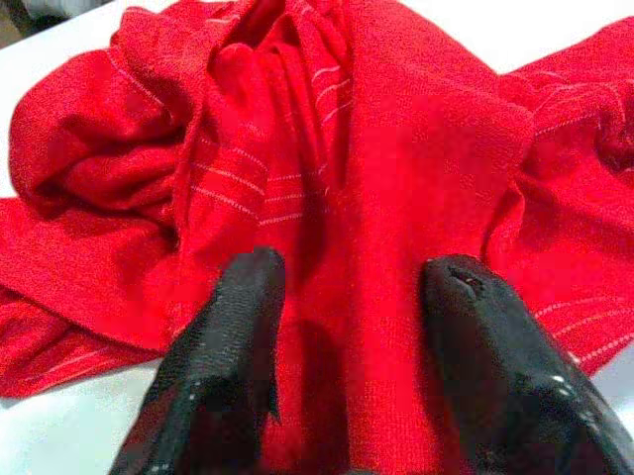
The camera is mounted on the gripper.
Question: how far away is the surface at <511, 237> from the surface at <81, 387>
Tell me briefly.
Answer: The straight-line distance between the surface at <81, 387> and the surface at <511, 237> is 13.5 cm.

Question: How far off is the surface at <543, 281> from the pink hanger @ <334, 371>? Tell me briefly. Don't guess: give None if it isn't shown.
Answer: None

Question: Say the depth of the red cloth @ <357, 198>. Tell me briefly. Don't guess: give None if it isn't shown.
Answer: In camera coordinates, the red cloth @ <357, 198> has a depth of 9.7 cm.

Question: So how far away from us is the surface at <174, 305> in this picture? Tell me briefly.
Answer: The surface at <174, 305> is at a depth of 11.5 cm.

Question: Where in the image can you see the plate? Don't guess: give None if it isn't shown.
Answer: None

